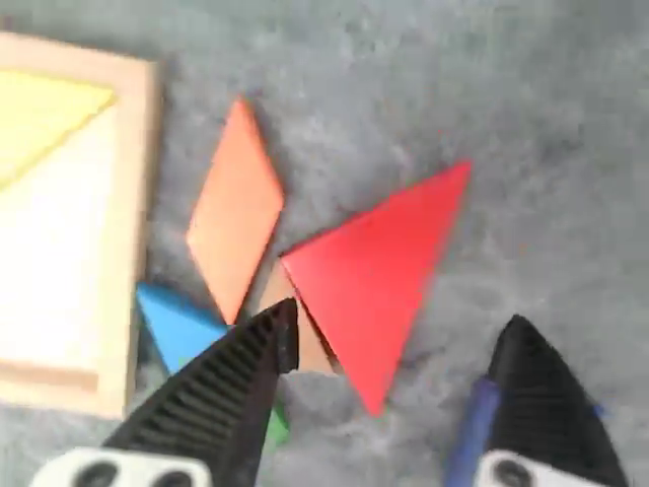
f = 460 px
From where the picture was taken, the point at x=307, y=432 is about 179 mm away.
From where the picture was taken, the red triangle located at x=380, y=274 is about 156 mm away.
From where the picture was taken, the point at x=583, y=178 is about 158 mm away.
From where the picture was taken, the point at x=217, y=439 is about 81 mm away.
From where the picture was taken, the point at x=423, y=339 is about 171 mm away.
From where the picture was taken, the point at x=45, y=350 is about 166 mm away.
